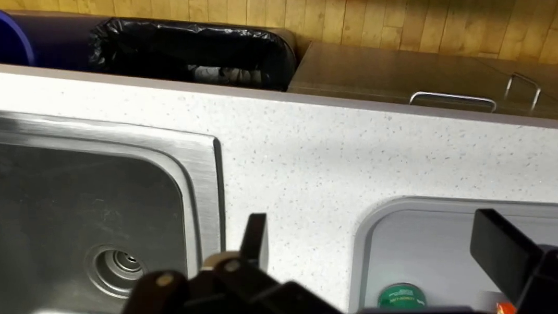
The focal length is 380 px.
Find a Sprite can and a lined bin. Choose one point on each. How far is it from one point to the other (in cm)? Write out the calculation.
Sprite can: at (401, 296), depth ~ 43.8 cm
Lined bin: at (191, 50), depth ~ 72.8 cm
Difference across the image ~ 50.2 cm
Depth difference = 72.8 - 43.8 = 29.0 cm
Total distance = sqrt(difference across the image**2 + depth difference**2) = sqrt(50.2**2 + 29.0**2) = 58.0 cm
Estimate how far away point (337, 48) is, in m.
1.003
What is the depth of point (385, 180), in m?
0.397
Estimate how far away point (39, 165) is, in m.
0.578
